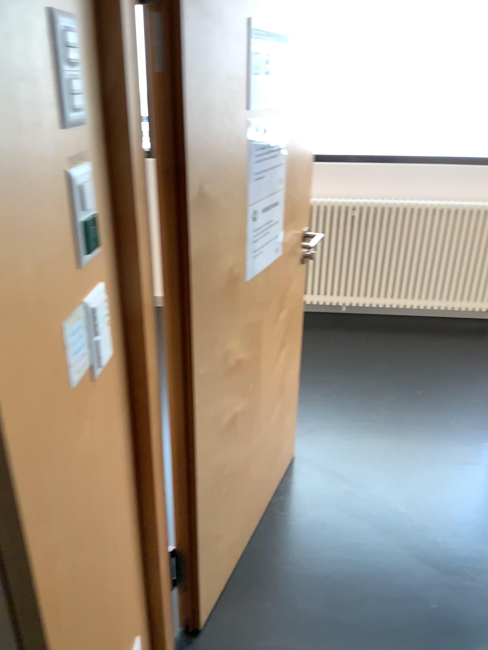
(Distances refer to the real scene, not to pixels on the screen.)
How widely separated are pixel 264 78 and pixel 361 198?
2.26 m

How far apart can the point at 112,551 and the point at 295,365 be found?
124 cm

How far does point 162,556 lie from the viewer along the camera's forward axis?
139 centimetres

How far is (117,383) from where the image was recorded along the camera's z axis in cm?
106

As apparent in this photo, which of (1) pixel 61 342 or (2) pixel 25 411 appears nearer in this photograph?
(2) pixel 25 411

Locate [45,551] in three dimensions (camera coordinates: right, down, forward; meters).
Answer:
(-0.28, 0.33, 0.76)

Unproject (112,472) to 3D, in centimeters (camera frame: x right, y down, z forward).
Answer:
(-25, 30, 104)

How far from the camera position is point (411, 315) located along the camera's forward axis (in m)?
3.81

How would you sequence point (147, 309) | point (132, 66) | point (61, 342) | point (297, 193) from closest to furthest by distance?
1. point (61, 342)
2. point (132, 66)
3. point (147, 309)
4. point (297, 193)

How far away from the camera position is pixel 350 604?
1.75 metres

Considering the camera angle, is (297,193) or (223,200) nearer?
(223,200)

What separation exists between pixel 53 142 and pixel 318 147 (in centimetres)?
137

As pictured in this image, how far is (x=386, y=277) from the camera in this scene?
3727mm

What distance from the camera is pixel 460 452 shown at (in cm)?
248

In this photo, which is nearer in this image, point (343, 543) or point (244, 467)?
point (244, 467)

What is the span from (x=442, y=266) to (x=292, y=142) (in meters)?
2.31

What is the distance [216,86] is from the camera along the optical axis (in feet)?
3.87

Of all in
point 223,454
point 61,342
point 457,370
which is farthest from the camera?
point 457,370

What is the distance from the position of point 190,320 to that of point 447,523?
1.46 meters

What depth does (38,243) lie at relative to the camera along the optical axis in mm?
696

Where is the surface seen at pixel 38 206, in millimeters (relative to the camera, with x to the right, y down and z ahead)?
(-262, -144, 691)

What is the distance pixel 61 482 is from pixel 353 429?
2.02m

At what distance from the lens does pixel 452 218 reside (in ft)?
11.6
